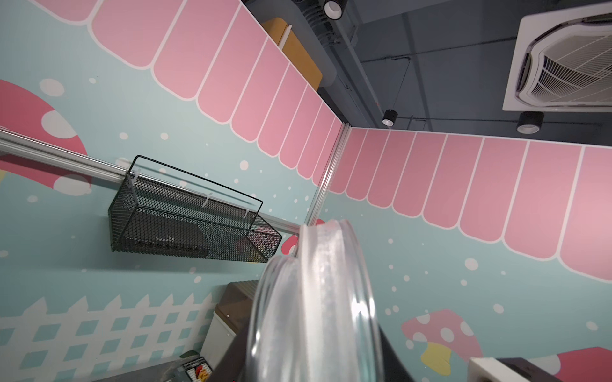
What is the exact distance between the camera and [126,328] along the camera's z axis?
1.752ft

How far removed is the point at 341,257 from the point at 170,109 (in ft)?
1.938

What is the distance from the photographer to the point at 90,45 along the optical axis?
0.403 metres

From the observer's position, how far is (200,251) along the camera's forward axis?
45.8cm

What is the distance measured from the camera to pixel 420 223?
72.3 centimetres

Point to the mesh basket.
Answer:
(185,232)

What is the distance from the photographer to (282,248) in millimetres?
901

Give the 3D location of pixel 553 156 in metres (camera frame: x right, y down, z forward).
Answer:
(0.674, -0.074, 0.587)

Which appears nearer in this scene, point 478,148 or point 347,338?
point 347,338

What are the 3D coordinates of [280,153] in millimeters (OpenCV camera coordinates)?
(-105, -111, 795)

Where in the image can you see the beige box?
[221,330]

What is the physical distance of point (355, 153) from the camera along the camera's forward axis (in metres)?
0.965

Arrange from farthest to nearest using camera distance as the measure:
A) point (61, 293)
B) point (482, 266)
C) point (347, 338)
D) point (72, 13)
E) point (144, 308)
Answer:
1. point (482, 266)
2. point (144, 308)
3. point (61, 293)
4. point (72, 13)
5. point (347, 338)

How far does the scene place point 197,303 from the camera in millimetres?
663

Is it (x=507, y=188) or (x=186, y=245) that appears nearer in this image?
(x=186, y=245)

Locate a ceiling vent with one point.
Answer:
(562, 59)

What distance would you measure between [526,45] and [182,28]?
216.8 cm

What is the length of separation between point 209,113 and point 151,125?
5.45 inches

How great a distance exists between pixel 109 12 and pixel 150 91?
13.7 centimetres

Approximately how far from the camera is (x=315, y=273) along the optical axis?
0.076 meters
